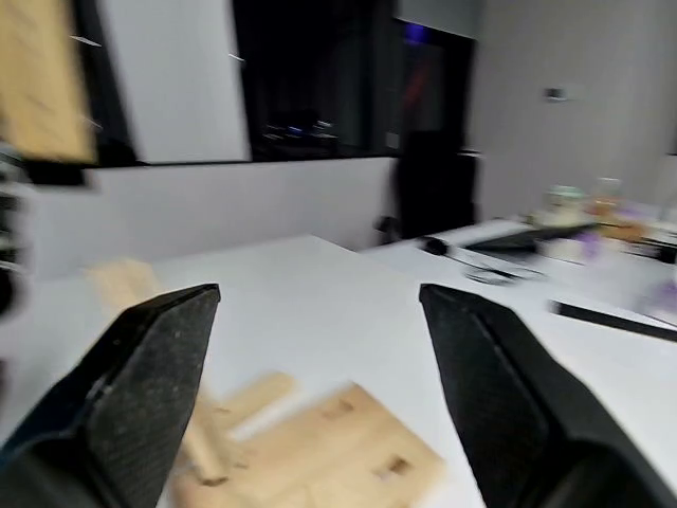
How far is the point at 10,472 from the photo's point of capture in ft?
0.14

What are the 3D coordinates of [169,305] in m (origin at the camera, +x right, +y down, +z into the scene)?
(-0.038, 0.008, 0.074)

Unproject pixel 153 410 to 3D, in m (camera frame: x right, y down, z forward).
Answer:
(-0.036, 0.028, 0.066)

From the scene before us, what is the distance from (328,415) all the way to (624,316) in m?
0.56

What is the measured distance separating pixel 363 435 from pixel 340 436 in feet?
0.08

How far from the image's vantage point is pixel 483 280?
28.04 inches

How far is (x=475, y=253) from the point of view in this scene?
0.86 metres

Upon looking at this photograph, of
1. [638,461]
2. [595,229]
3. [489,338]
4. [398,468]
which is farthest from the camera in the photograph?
[595,229]

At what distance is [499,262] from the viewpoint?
2.613 feet

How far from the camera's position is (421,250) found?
0.90m

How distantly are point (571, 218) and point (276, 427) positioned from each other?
98.1 cm

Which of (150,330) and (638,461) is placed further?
(150,330)

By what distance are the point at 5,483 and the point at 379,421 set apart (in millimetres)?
336

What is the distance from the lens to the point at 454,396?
0.257ft

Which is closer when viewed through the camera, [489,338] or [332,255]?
[489,338]

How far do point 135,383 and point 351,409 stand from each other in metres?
0.33

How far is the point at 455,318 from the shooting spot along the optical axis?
7.8 cm

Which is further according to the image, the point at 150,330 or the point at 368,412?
the point at 368,412

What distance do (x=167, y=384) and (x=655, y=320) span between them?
76.5 cm

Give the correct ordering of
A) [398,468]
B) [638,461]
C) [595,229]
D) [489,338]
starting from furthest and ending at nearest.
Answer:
[595,229]
[398,468]
[489,338]
[638,461]

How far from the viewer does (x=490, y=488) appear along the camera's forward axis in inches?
2.51

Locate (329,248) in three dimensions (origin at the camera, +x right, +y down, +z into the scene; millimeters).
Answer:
(-9, -70, 918)

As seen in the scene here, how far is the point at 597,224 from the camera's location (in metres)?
0.91
